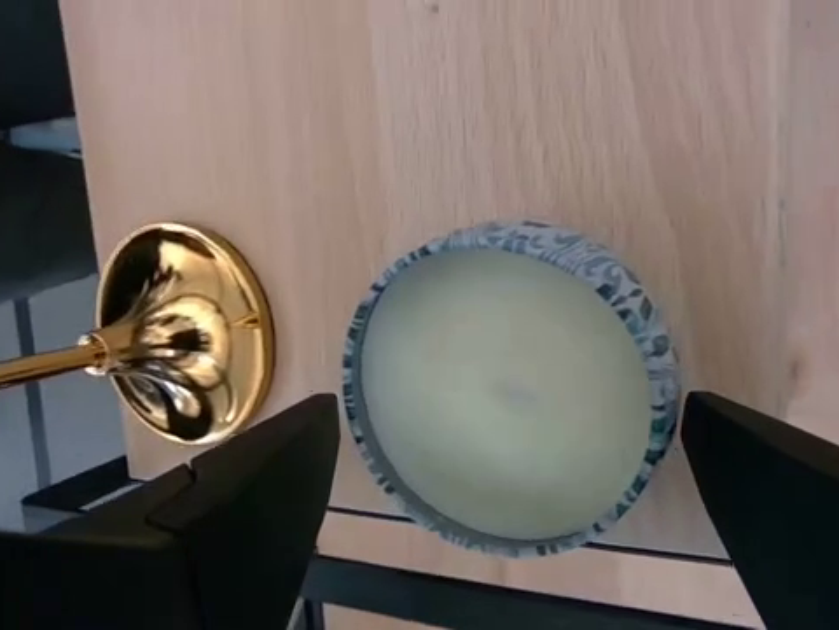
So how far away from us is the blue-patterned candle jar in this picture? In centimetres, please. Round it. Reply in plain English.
Seen from the camera, the blue-patterned candle jar lies at a depth of 10 centimetres.
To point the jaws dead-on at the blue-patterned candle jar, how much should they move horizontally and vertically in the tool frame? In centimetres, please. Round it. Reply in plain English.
For a straight-on approach to the blue-patterned candle jar, shift the end effector 0 centimetres left and 1 centimetre up.
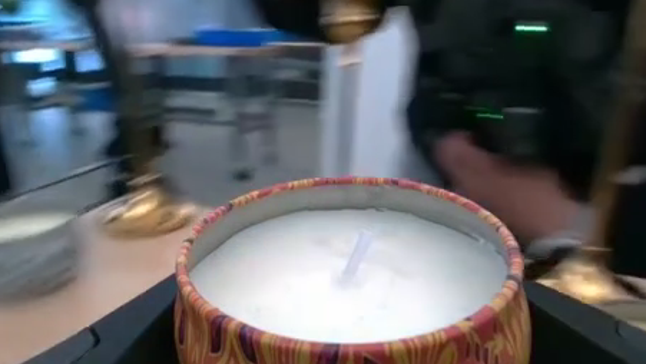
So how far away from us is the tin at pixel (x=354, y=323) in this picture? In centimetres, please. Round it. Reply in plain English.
Seen from the camera, the tin at pixel (x=354, y=323) lies at a depth of 8 centimetres.
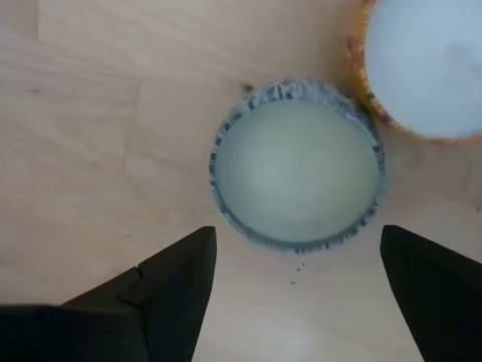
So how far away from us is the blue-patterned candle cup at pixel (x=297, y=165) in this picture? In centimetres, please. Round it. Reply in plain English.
Seen from the camera, the blue-patterned candle cup at pixel (x=297, y=165) lies at a depth of 11 centimetres.
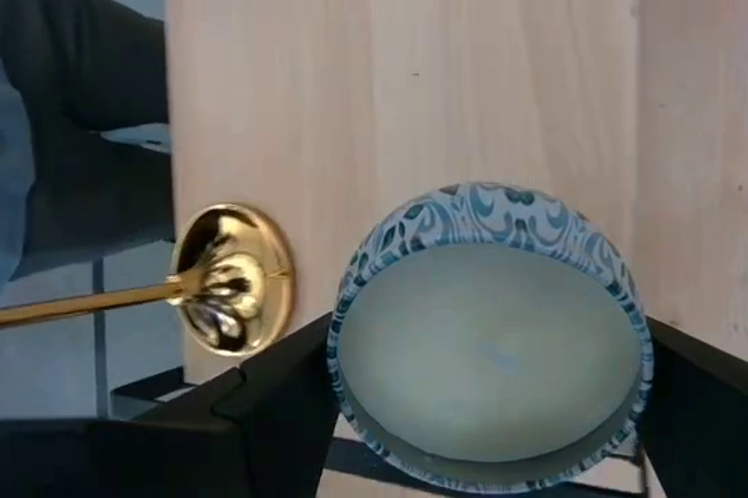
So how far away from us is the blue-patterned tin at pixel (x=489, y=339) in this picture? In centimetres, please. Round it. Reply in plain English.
Seen from the camera, the blue-patterned tin lies at a depth of 8 centimetres.
